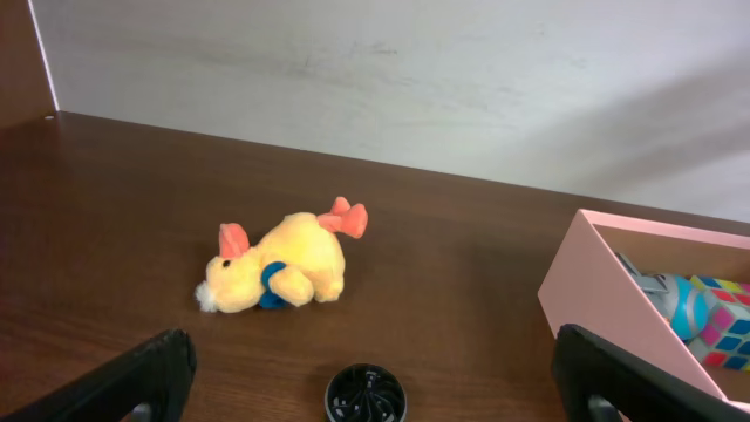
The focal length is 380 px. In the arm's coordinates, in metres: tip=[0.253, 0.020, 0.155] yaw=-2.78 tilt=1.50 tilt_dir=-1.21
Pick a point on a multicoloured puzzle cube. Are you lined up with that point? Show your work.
Multicoloured puzzle cube: pixel (720, 346)
Where the gripper would land if lowered vertically: below the picture
Gap right in the picture ≈ 0.314 m
Gap up in the picture ≈ 0.156 m
Picture right, in the arm's axes = (cos(yaw), sin(yaw)) = (cos(-2.78), sin(-2.78)) = (-0.935, -0.354)
Picture up, in the arm's axes = (-sin(yaw), cos(yaw)) = (0.354, -0.935)
Move = gap right * picture right + gap up * picture up = 0.314 * (-0.935, -0.354) + 0.156 * (0.354, -0.935) = (-0.238, -0.257) m
Target = tip + move = (0.253, 0.020) + (-0.238, -0.257) = (0.015, -0.237) m
Length of the move = sqrt((-0.238)^2 + (-0.257)^2) = 0.350 m
Lined up (within 0.02 m)? 0.350 >= 0.02, so no
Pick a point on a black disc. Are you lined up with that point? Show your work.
Black disc: pixel (366, 397)
Where the gripper would land if lowered vertically: below the picture
Gap right in the picture ≈ 0.014 m
Gap up in the picture ≈ 0.077 m
Picture right, in the arm's axes = (cos(yaw), sin(yaw)) = (cos(-2.78), sin(-2.78)) = (-0.935, -0.354)
Picture up, in the arm's axes = (-sin(yaw), cos(yaw)) = (0.354, -0.935)
Move = gap right * picture right + gap up * picture up = 0.014 * (-0.935, -0.354) + 0.077 * (0.354, -0.935) = (0.014, -0.077) m
Target = tip + move = (0.253, 0.020) + (0.014, -0.077) = (0.267, -0.057) m
Length of the move = sqrt(0.014^2 + (-0.077)^2) = 0.078 m
Lined up (within 0.02 m)? 0.078 >= 0.02, so no
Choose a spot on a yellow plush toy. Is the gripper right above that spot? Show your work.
Yellow plush toy: pixel (272, 274)
Where the gripper would land if lowered vertically: below the picture
Gap right in the picture ≈ -0.064 m
Gap up in the picture ≈ 0.162 m
Picture right, in the arm's axes = (cos(yaw), sin(yaw)) = (cos(-2.78), sin(-2.78)) = (-0.935, -0.354)
Picture up, in the arm's axes = (-sin(yaw), cos(yaw)) = (0.354, -0.935)
Move = gap right * picture right + gap up * picture up = -0.064 * (-0.935, -0.354) + 0.162 * (0.354, -0.935) = (0.117, -0.129) m
Target = tip + move = (0.253, 0.020) + (0.117, -0.129) = (0.370, -0.109) m
Length of the move = sqrt(0.117^2 + (-0.129)^2) = 0.174 m
Lined up (within 0.02 m)? 0.174 >= 0.02, so no
